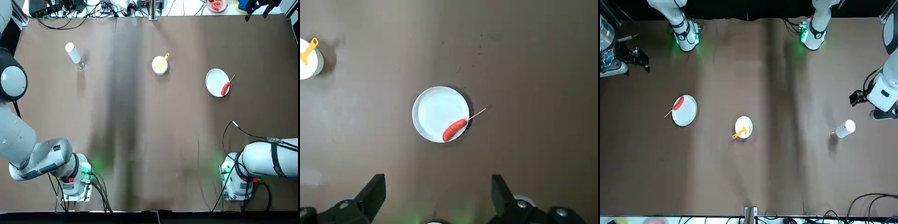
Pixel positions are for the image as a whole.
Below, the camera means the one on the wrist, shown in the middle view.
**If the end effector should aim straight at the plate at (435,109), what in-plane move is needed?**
Jog 4.0 centimetres to the left and 1.5 centimetres up.

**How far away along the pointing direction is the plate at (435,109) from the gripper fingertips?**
Close to 43.6 centimetres.

